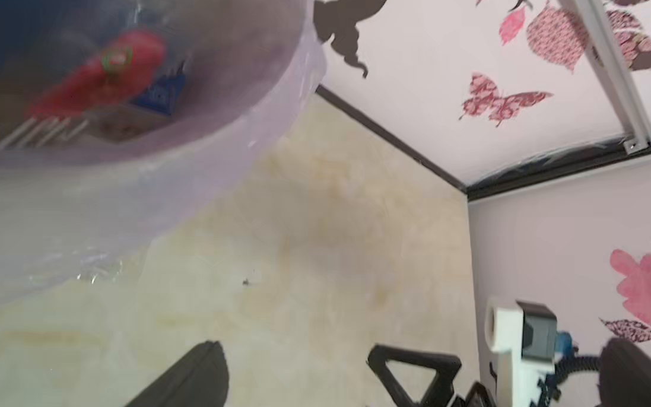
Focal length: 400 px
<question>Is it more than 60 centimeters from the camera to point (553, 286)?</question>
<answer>yes</answer>
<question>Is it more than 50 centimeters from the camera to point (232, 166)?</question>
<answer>no</answer>
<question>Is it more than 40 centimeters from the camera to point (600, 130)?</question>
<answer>yes</answer>
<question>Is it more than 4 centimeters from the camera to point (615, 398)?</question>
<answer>yes</answer>
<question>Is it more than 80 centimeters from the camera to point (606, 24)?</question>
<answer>no</answer>
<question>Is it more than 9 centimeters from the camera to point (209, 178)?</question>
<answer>yes</answer>
